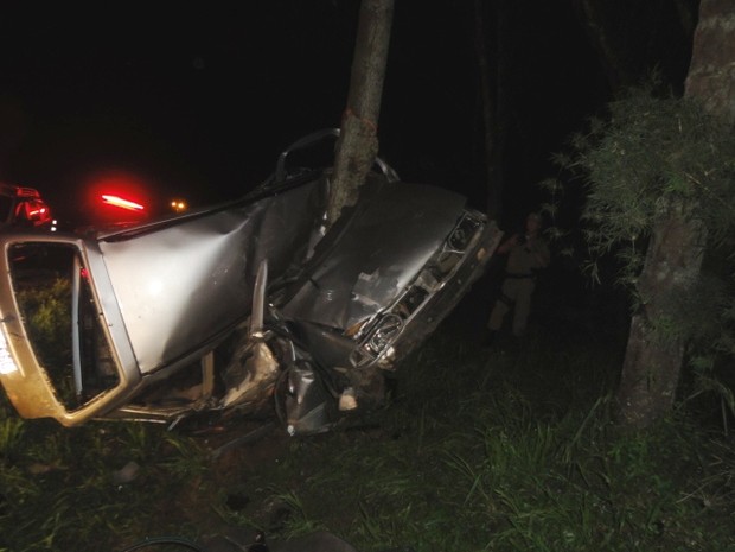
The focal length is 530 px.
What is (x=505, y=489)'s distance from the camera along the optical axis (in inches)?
105

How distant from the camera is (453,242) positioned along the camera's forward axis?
3408 mm

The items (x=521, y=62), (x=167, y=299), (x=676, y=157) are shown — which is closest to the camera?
(x=676, y=157)

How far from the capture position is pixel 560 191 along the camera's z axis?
10.3ft

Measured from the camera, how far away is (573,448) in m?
2.87

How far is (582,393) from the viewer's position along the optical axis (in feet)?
12.1

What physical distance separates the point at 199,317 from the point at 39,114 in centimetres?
2154

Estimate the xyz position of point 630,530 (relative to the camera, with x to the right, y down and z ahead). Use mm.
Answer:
(1193, 1152, 2396)

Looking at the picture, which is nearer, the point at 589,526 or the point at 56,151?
the point at 589,526

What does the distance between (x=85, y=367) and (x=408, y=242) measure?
2.26 meters

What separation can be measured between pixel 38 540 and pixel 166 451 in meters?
0.92

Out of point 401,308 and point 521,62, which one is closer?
point 401,308

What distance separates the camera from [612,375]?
3.99 m

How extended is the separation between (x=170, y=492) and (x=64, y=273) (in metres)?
4.66

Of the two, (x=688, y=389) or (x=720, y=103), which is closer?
(x=720, y=103)

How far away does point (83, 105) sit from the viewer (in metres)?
21.6

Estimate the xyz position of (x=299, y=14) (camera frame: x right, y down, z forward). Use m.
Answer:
(-1.50, -5.76, 11.65)

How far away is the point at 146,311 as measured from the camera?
9.82ft

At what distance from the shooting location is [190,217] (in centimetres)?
337

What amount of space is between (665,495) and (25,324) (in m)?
3.59

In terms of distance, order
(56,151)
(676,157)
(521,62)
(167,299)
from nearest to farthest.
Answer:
(676,157)
(167,299)
(521,62)
(56,151)

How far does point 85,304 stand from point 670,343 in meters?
3.49

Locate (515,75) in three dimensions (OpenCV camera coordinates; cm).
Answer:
(278, -377, 993)
